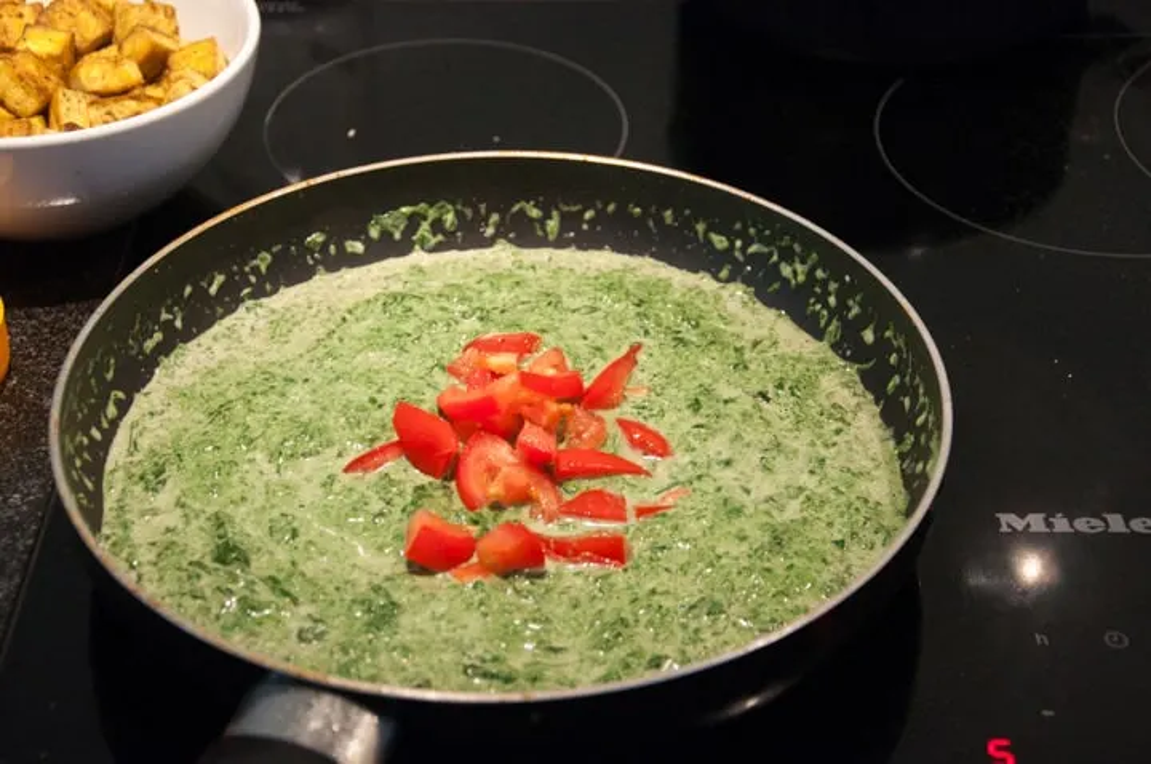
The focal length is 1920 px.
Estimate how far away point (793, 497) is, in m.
0.633
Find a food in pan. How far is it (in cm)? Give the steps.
Position in the image: (421, 526)
Endpoints: (107, 481), (894, 462)
Size in the image = √((894 - 107)² + (481 - 462)²) = 787 px
Physical size ≈ 26.0 cm
Distance = focal length · physical size / size in the image = 1920 · 26.0 / 787 = 63.4 cm
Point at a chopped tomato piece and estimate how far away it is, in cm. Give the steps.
Position in the image: (592, 464)
Endpoints: (555, 462), (649, 473)
Size in the image = √((649 - 555)² + (473 - 462)²) = 95 px
Physical size ≈ 3.1 cm
Distance = focal length · physical size / size in the image = 1920 · 3.1 / 95 = 62.7 cm
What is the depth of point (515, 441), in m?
0.635
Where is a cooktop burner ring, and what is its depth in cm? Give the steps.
Position in the image: (445, 111)
Endpoints: (266, 117), (621, 98)
Size in the image = √((621 - 266)² + (117 - 98)²) = 356 px
Physical size ≈ 15.5 cm
Distance = focal length · physical size / size in the image = 1920 · 15.5 / 356 = 83.6 cm
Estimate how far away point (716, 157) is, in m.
0.799
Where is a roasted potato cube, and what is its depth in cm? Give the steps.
Position in the image: (104, 75)
Endpoints: (69, 75), (143, 75)
Size in the image = 143 - 69 = 74 px
Physical size ≈ 2.8 cm
Distance = focal length · physical size / size in the image = 1920 · 2.8 / 74 = 72.6 cm
